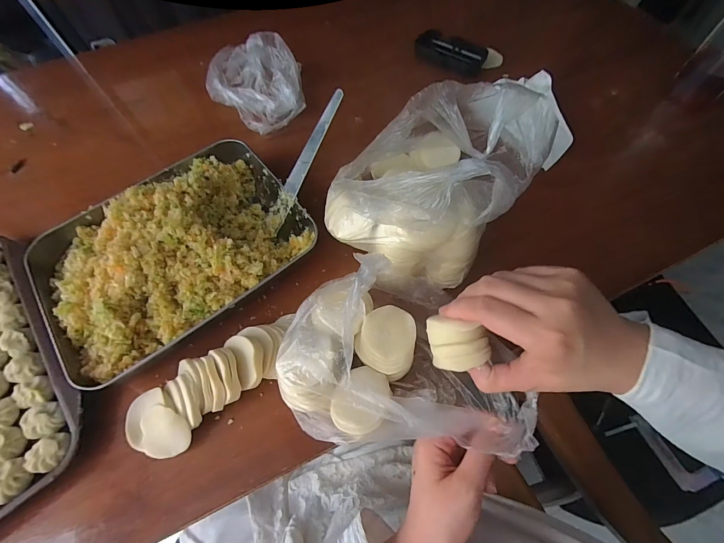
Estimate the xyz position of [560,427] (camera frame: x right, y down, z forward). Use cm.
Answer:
(26.0, 20.4, 43.1)

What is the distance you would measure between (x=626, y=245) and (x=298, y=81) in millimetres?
493

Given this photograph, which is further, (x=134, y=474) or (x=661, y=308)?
(x=661, y=308)

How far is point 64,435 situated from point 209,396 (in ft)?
0.443

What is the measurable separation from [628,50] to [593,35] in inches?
2.37

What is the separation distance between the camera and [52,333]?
30.2cm

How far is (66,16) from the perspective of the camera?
62.6 centimetres

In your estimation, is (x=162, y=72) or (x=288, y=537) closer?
(x=288, y=537)

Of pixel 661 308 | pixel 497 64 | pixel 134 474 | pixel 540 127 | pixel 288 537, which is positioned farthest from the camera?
pixel 661 308

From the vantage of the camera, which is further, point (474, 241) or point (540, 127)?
point (540, 127)

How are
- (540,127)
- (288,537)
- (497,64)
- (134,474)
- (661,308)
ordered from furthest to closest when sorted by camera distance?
(661,308) > (497,64) > (288,537) > (540,127) > (134,474)

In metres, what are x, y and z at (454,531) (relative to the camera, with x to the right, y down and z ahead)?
(0.069, 0.194, 0.245)

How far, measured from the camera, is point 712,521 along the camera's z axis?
964 millimetres

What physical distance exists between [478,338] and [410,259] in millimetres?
82

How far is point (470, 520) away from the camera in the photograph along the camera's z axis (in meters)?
0.246

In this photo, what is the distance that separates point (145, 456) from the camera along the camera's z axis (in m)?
0.286

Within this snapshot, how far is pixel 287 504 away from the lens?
481 mm

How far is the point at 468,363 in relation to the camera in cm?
25.6

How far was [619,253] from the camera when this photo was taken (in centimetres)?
41.3

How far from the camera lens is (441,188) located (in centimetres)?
19.9

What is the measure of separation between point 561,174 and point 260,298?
1.418ft

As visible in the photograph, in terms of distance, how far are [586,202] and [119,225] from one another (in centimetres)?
55.0

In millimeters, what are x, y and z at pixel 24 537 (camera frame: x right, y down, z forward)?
(-278, 219, 271)
